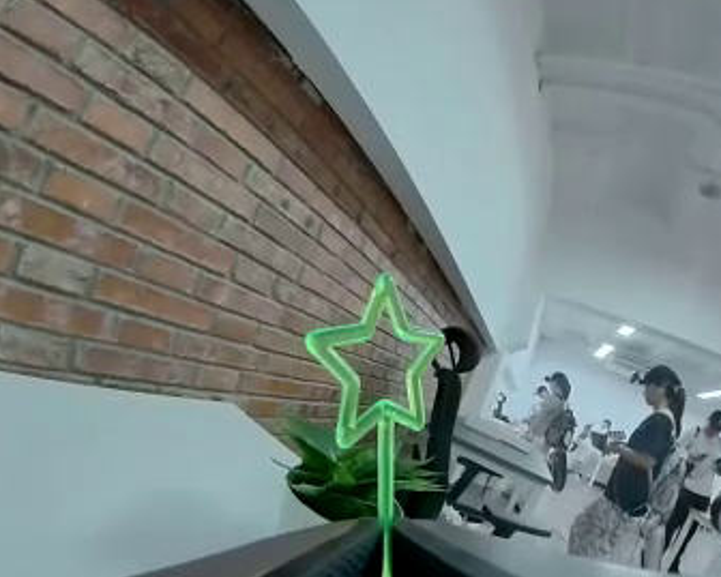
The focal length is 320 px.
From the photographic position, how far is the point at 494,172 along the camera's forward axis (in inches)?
55.12

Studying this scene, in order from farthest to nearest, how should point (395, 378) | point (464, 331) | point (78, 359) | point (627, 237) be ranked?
point (627, 237), point (395, 378), point (464, 331), point (78, 359)

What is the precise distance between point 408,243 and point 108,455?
1108 millimetres

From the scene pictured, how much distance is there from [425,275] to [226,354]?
96.4 cm

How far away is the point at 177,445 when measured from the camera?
39.3cm

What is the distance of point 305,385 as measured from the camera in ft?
3.05

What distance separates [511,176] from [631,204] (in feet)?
6.32

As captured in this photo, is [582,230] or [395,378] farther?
[582,230]

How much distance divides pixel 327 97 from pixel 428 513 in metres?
1.19

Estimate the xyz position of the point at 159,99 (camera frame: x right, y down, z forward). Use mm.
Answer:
(-321, -317, 469)

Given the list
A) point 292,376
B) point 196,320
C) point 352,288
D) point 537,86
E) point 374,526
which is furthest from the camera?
point 537,86

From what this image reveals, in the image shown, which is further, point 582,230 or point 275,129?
point 582,230

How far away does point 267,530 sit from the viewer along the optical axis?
0.932 feet

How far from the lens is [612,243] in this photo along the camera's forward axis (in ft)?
8.54

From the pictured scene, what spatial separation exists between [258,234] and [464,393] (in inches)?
104.92

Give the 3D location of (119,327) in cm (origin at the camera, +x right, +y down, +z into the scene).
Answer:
(-41.0, 4.9, 48.5)

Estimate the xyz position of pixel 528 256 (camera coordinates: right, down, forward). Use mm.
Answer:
(1468, -325, 2687)

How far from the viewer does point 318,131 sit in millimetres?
756

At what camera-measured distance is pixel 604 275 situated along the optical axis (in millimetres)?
2565

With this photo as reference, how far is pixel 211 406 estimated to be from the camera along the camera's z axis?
1.949ft

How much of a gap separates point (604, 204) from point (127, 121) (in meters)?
3.60

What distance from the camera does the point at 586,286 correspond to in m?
2.62

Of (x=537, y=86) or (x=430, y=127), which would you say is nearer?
(x=430, y=127)
